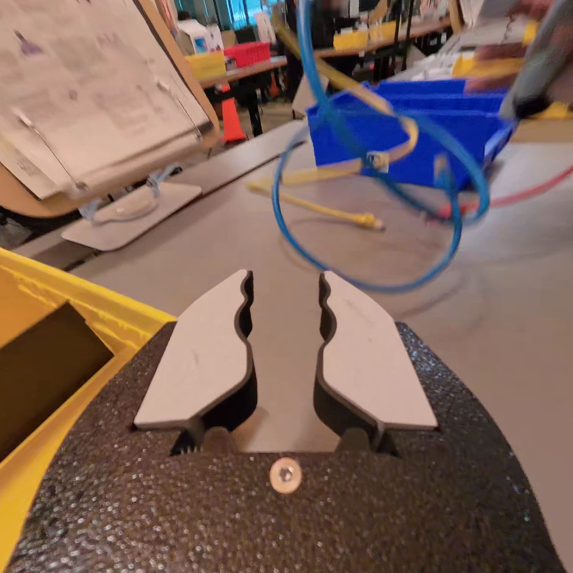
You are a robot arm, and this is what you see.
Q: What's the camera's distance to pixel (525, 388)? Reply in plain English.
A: The distance between the lens and pixel (525, 388) is 18.6 centimeters.
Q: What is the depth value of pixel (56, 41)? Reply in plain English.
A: The camera sees pixel (56, 41) at a depth of 33.3 centimeters.
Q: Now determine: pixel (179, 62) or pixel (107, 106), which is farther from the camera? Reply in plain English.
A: Comparing pixel (107, 106) and pixel (179, 62), the more distant object is pixel (179, 62).
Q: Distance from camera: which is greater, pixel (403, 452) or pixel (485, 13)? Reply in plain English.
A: Measured from the camera, the farther of pixel (403, 452) and pixel (485, 13) is pixel (485, 13).
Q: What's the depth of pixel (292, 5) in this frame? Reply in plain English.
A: By my estimate, pixel (292, 5) is 315.6 centimeters from the camera.
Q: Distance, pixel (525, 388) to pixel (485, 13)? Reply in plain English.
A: Taking depth into account, pixel (525, 388) and pixel (485, 13) are 31.3 centimeters apart.
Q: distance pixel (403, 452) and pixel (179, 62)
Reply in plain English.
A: distance from pixel (403, 452) to pixel (179, 62) is roughly 58.2 centimeters
